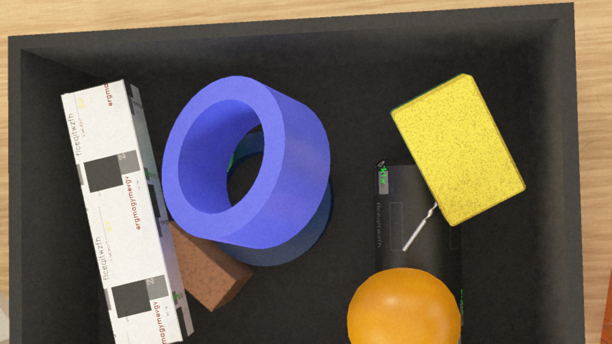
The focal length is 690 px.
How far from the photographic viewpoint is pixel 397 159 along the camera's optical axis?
1.638 ft

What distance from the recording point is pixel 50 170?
51.9cm

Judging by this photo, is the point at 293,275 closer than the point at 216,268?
No

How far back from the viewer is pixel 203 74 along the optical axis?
1.913 feet

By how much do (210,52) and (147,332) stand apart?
0.205 metres

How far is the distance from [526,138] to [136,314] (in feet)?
1.059

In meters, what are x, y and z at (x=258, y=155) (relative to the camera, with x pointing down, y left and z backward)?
(-0.014, 0.040, -0.574)

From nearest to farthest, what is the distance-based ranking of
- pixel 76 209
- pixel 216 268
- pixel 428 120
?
pixel 428 120, pixel 216 268, pixel 76 209

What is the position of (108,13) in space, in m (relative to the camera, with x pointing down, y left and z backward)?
(-0.139, 0.173, -0.601)

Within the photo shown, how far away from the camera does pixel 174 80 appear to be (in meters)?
0.587

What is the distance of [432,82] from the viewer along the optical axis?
1.815 feet

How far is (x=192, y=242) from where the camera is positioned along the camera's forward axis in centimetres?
51.9

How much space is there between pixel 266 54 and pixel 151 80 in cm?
12.6

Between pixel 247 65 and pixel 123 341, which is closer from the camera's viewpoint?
pixel 123 341

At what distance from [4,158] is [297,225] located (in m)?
0.315

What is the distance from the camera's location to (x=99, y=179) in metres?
0.487

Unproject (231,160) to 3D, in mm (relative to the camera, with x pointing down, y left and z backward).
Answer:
(-9, 57, -531)

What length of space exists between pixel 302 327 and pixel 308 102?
185 millimetres

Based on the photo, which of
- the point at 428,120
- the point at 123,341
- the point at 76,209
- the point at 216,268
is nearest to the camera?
the point at 428,120

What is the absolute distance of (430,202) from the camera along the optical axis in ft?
1.602

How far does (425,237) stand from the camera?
1.598 feet

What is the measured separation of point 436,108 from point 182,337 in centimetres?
23.4

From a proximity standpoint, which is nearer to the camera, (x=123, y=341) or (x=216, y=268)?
(x=123, y=341)
